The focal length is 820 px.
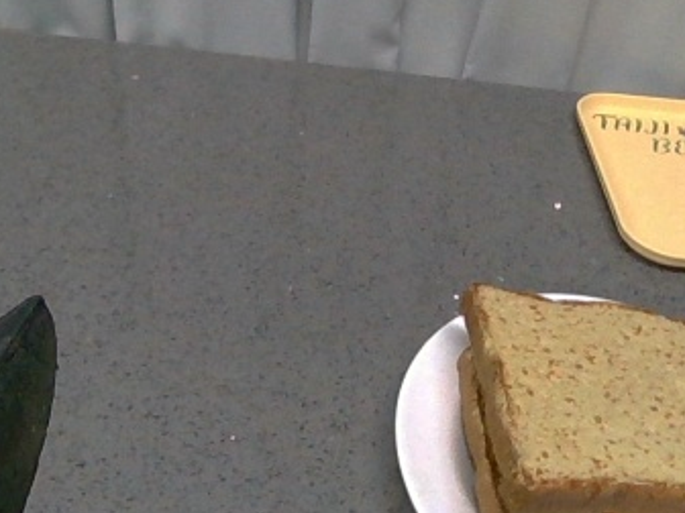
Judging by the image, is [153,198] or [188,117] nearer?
[153,198]

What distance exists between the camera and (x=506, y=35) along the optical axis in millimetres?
698

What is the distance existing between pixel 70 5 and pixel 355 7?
0.27 m

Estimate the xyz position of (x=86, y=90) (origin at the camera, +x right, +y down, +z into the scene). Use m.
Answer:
(-0.216, -0.140, 0.671)

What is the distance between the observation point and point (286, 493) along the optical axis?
38.0 centimetres

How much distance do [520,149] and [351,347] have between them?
27.2 centimetres

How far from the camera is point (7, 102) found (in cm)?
64.5

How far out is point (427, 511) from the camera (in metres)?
0.35

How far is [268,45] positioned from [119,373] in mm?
397

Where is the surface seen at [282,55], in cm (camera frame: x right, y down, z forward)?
(-5.5, -18.5, 73.4)

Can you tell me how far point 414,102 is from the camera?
701mm

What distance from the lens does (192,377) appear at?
0.43m

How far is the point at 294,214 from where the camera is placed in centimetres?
55.5

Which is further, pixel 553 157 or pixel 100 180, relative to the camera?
pixel 553 157

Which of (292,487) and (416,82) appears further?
(416,82)

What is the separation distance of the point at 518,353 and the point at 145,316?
21.5 cm

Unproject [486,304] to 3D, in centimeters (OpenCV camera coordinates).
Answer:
(6.7, 2.2, 38.5)

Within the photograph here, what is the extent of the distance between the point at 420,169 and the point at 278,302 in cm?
18.6

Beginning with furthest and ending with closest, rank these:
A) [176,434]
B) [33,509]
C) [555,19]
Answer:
[555,19], [176,434], [33,509]

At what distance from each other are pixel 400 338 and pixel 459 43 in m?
0.35

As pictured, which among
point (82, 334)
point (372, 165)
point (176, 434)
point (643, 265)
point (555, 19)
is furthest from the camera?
point (555, 19)

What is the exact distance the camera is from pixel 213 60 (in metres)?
0.74

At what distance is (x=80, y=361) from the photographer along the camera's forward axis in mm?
433
